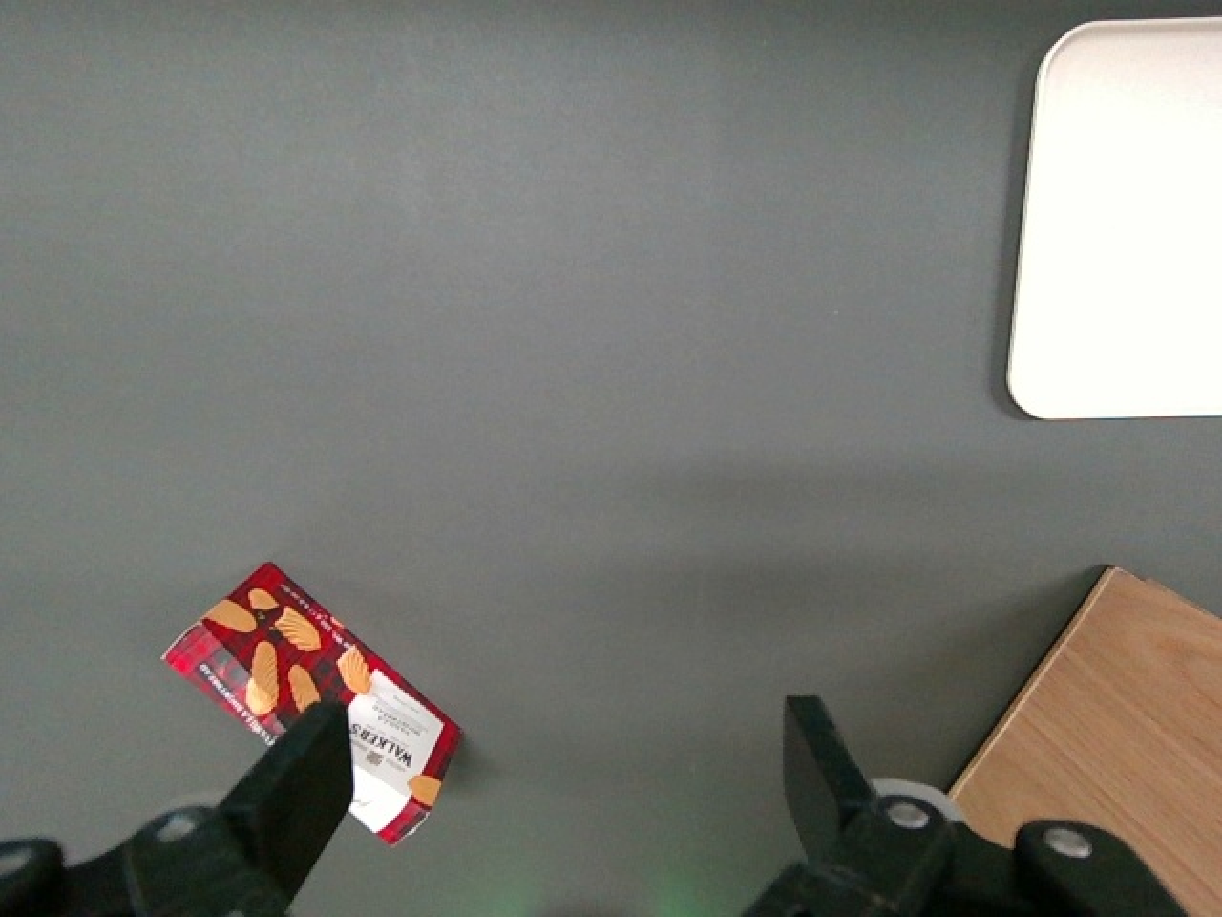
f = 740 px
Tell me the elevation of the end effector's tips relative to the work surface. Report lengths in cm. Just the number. 40.3
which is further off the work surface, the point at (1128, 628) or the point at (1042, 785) point at (1042, 785)
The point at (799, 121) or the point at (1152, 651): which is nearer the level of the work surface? point at (799, 121)
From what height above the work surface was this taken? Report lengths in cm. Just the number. 54.8
